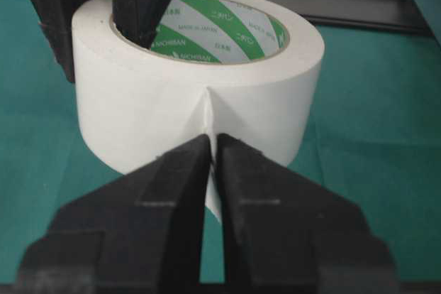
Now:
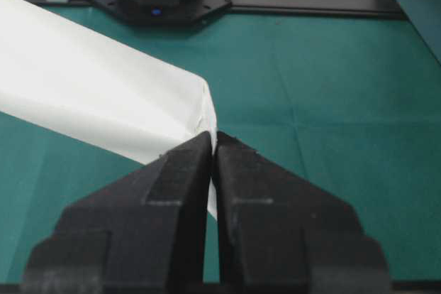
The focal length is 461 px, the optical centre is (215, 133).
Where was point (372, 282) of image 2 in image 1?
on the gripper
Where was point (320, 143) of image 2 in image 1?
[341, 162]
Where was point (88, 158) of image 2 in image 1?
hidden
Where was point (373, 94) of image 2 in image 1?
[396, 113]
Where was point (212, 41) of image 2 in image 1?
hidden
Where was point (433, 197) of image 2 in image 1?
out of view
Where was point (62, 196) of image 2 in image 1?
hidden
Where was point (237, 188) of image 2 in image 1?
on the gripper
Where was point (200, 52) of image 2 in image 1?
hidden
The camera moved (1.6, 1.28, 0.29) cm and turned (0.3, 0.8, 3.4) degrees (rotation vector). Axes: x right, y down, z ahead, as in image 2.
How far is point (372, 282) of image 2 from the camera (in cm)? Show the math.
Same point in image 1: it moves with the camera, so can't triangulate
Depth ≈ 7.6 cm
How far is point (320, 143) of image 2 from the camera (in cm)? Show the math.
Same point in image 1: (341, 162)
Lens distortion: small
Without the rotation = (341, 162) rotated by (-0.3, -0.8, -3.4) degrees = (336, 157)
Disparity in x = 336 - 320 = 16 px
Pixels from centre = 336 - 215 = 121 px
Depth = (focal length · move right - pixels from centre · move ahead) / disparity = (461 · 1.6 - 121 · 0.29) / 16 = (737.6 - 35.09) / 16 = 702.51 / 16 = 43.9 cm
